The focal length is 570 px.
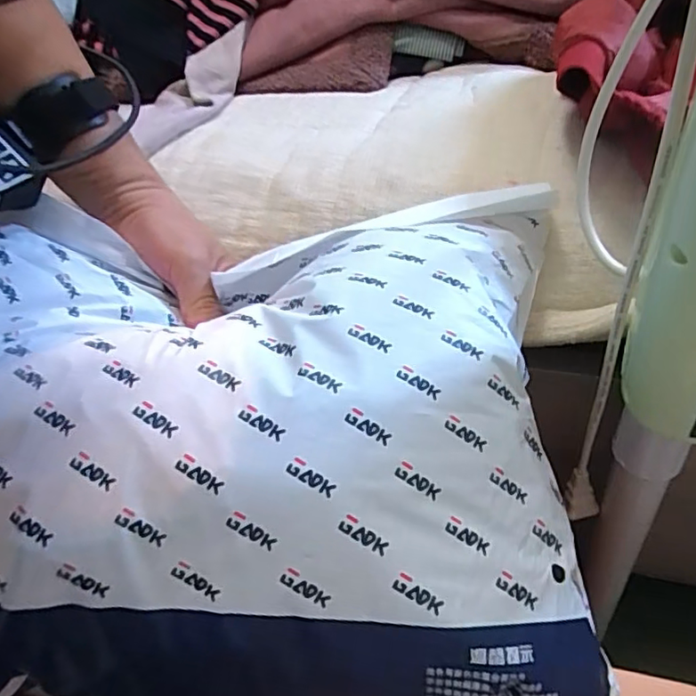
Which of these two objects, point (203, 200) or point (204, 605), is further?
point (203, 200)

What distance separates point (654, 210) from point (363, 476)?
0.166 metres

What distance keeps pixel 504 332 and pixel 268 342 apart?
113 mm

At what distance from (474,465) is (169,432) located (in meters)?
0.123

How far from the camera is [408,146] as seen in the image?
0.444m

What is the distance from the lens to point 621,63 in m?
0.254

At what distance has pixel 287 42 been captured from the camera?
1.932ft

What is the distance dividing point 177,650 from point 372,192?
11.76 inches

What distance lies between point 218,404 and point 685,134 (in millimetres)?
214

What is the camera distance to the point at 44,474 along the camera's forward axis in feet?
0.784

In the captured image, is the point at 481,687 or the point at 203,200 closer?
the point at 481,687

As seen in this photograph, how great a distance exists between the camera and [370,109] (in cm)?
51.9

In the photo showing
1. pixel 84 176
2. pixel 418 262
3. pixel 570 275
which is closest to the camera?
pixel 418 262

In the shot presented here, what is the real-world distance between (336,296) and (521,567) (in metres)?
0.140

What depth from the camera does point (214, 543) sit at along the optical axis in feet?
0.751

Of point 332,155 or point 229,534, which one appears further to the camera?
point 332,155

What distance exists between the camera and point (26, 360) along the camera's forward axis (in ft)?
0.894

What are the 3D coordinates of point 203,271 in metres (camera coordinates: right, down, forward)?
(-0.092, -0.050, 0.376)

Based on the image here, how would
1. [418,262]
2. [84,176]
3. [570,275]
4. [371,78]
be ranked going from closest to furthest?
[418,262]
[570,275]
[84,176]
[371,78]

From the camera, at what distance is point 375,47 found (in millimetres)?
562

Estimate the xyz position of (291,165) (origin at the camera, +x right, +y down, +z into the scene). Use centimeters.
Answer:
(-4.5, -14.9, 45.7)

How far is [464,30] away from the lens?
0.560 metres

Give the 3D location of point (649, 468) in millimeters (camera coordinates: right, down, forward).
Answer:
(193, 77, 355)
